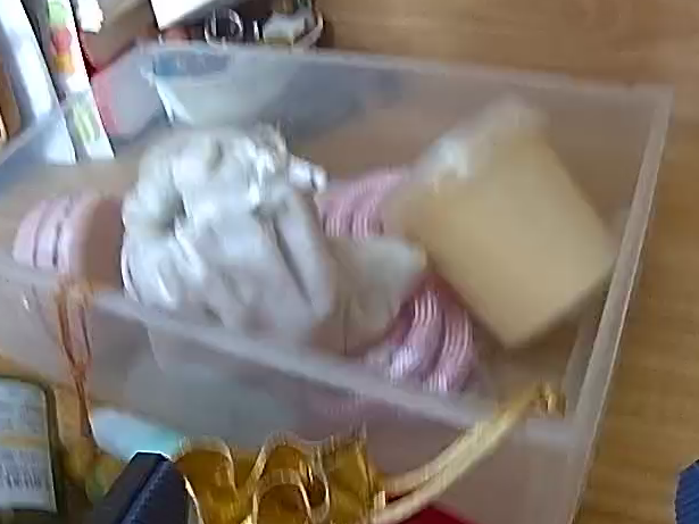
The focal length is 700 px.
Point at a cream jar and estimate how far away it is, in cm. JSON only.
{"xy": [507, 233], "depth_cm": 21.6}
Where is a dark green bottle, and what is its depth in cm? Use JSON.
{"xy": [1, 459], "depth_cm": 18.1}
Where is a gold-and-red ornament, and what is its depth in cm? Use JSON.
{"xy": [301, 495], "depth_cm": 13.8}
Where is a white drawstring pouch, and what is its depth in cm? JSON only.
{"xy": [222, 233], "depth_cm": 17.2}
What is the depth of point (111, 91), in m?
0.310
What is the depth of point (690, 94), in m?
0.367
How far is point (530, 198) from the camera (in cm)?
21.7
